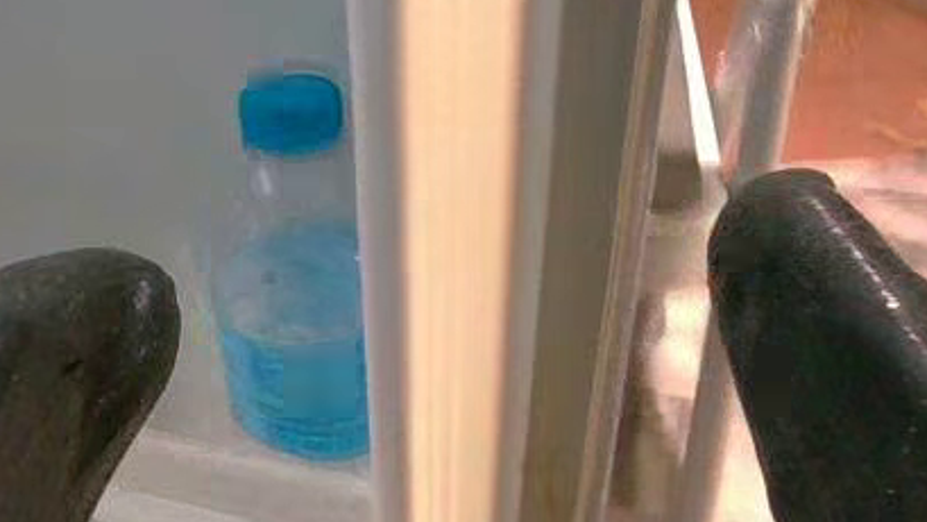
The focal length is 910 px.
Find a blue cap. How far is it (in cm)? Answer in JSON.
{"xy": [288, 110], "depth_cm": 25.1}
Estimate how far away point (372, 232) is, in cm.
20.1
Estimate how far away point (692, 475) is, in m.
0.54
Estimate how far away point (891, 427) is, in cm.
6.8
